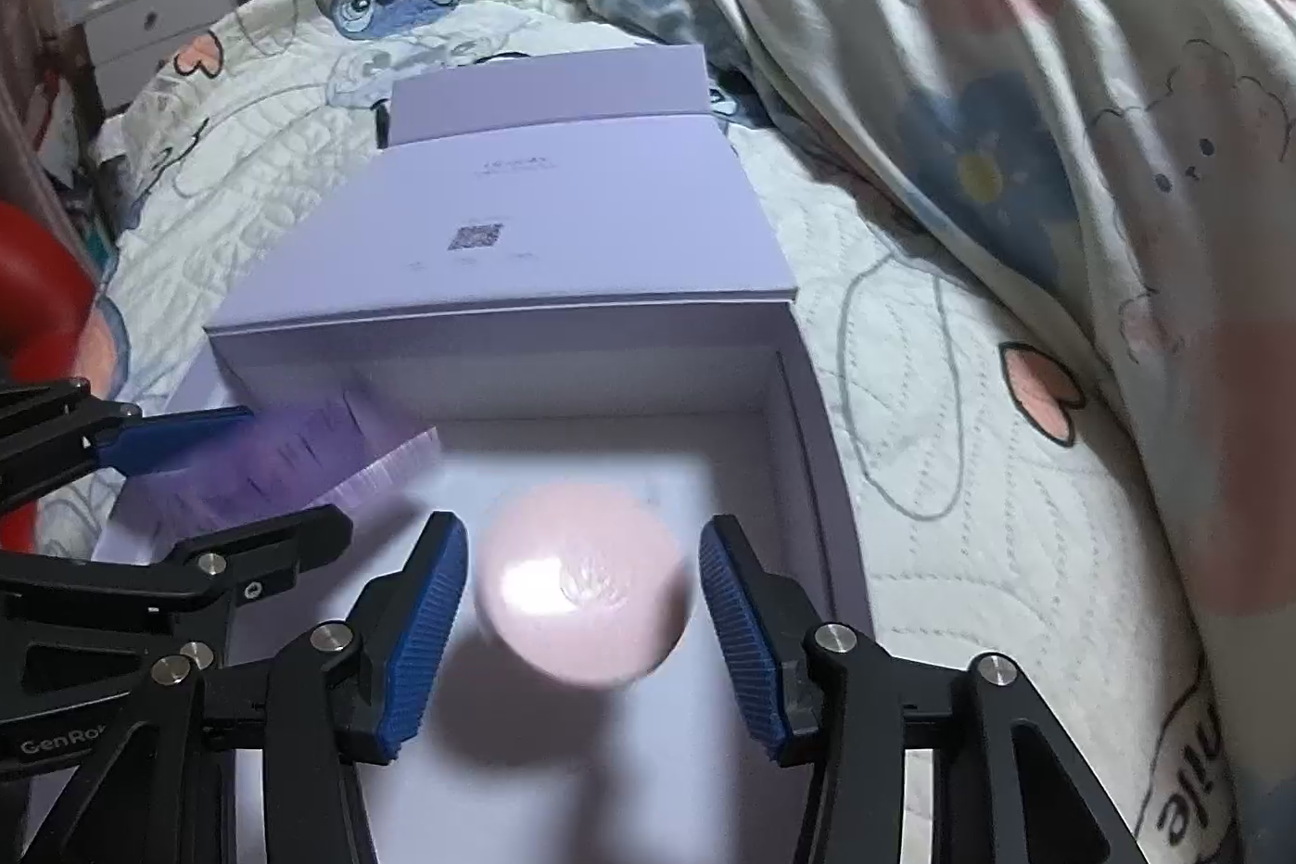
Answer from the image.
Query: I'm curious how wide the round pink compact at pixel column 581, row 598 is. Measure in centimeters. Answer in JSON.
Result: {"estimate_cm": 4.1}
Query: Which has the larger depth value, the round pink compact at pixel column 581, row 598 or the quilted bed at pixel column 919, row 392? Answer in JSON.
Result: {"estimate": "quilted bed"}
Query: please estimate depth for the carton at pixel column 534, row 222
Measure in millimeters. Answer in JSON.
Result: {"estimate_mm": 217}
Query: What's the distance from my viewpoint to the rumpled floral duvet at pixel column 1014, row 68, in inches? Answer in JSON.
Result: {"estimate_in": 8.0}
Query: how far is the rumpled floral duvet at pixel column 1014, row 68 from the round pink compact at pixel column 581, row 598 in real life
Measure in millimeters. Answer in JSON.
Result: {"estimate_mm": 321}
